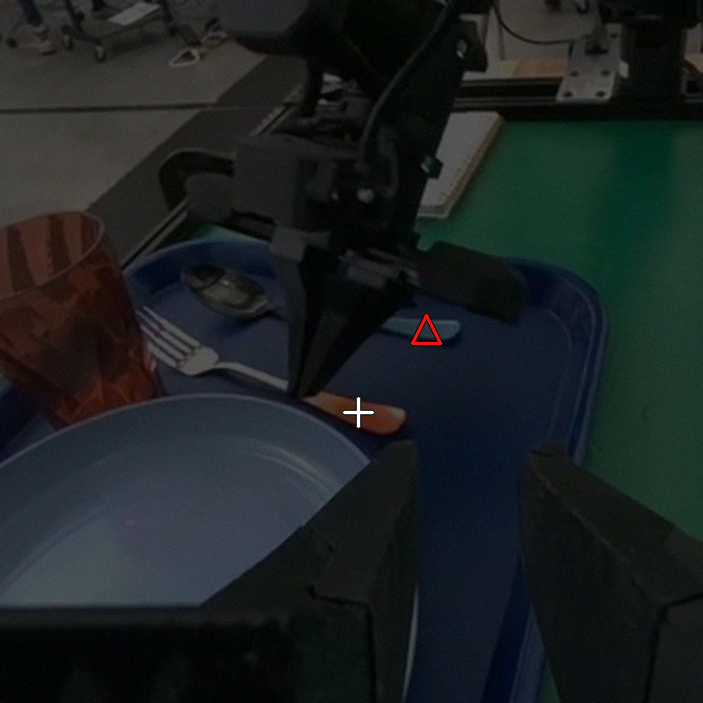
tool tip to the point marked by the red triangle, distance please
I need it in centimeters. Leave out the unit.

33.7

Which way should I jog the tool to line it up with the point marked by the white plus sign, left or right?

left

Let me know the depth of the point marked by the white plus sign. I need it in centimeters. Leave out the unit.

39.0

